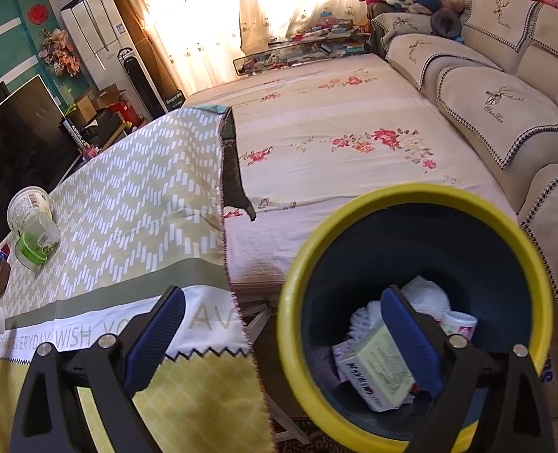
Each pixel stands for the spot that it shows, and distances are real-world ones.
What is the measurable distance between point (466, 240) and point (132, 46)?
104.91 inches

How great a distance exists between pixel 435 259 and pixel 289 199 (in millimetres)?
676

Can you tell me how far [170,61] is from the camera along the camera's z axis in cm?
209.4

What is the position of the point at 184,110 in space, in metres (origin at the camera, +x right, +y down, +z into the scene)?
(-0.139, -0.167, 0.323)

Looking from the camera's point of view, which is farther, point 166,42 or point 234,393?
point 166,42

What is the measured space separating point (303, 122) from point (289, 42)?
1385mm

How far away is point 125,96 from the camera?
1.81 m

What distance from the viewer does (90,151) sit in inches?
56.86

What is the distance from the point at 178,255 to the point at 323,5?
2.71m

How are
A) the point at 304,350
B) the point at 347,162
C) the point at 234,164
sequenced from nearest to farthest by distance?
the point at 304,350 → the point at 234,164 → the point at 347,162

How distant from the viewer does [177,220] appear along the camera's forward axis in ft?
0.65

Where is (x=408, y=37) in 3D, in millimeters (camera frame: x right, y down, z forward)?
(823, -1204, 1122)

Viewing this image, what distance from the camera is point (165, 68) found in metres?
2.10

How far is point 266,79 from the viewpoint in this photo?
1810 millimetres

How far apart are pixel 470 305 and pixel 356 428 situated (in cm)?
20.1

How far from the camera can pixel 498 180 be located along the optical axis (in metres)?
0.64

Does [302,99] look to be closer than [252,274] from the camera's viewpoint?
No

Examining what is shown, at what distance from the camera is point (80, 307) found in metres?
0.17

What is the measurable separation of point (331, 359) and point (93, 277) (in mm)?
271

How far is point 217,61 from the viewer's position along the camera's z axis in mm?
2157

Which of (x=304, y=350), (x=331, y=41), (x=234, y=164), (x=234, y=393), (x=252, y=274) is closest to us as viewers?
(x=234, y=393)

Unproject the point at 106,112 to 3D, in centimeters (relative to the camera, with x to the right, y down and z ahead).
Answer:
(-145.2, -94.5, 159.5)

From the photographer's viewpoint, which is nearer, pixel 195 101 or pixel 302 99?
pixel 302 99
